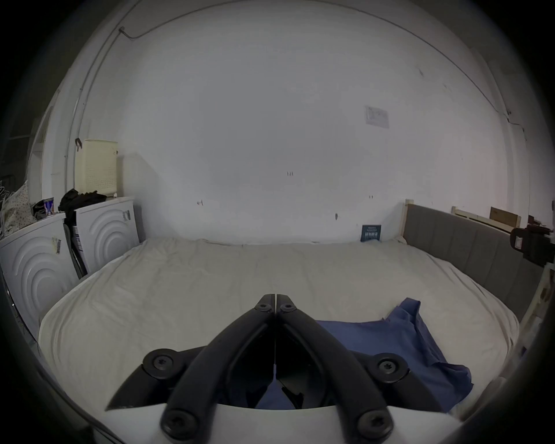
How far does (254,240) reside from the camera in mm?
1154

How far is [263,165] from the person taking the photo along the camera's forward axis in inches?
40.95

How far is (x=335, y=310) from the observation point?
46.3 centimetres

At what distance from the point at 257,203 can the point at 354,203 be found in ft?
2.238

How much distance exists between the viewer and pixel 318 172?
1048mm

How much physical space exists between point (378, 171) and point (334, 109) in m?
0.547

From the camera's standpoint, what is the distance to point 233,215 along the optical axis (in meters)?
1.117

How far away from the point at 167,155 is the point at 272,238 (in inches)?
40.56

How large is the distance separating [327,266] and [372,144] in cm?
93.9

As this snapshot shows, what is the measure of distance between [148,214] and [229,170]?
825 millimetres

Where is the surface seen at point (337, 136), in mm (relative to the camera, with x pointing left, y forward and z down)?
(-413, 986, -597)

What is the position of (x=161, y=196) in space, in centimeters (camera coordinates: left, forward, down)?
(92.6, 108.6, -21.1)

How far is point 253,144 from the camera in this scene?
1006 millimetres

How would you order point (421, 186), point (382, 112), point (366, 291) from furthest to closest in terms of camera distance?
point (421, 186), point (382, 112), point (366, 291)

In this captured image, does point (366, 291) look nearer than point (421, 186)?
Yes

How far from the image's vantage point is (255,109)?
0.946 metres

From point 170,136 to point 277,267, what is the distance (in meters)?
1.221

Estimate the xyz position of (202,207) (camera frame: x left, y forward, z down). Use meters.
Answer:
(0.543, 1.106, -0.112)

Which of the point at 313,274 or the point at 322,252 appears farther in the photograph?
the point at 322,252

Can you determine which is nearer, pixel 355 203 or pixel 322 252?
pixel 322 252

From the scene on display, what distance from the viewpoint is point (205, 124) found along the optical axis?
96.4cm

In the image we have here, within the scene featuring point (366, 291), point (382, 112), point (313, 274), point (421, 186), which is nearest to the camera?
point (366, 291)

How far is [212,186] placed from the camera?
1.072 m
